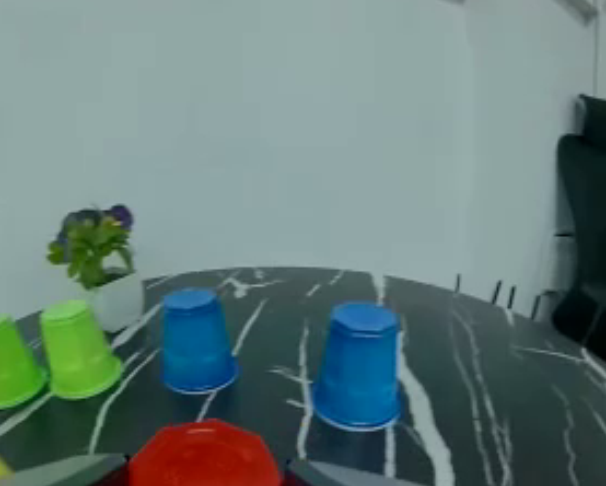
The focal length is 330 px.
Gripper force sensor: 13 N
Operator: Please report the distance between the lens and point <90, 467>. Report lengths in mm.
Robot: around 72mm
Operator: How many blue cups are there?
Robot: Two blue cups.
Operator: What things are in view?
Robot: Blue, green and red upside-down cups, a potted plant, a dark table with white veins, a pale wall, a dark object at the right and parts of a gripper are in view.
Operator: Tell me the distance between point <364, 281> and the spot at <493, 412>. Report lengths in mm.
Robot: around 302mm
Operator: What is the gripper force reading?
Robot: 13 N
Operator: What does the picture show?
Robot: A gripper is at a red cup on a dark, marble-patterned table, with other colourful upturned cups and a potted plant nearby.
